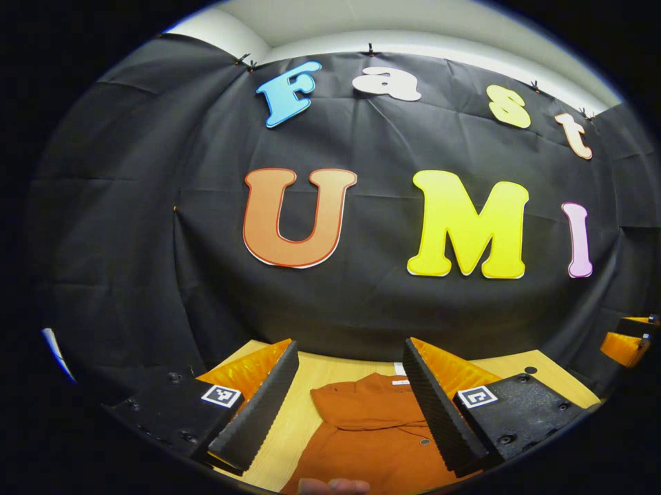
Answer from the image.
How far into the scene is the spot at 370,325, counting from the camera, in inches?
20.7 in
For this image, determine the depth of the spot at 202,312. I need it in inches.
24.6 in
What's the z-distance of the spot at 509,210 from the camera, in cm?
42.3 cm
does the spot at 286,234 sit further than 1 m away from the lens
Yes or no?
No
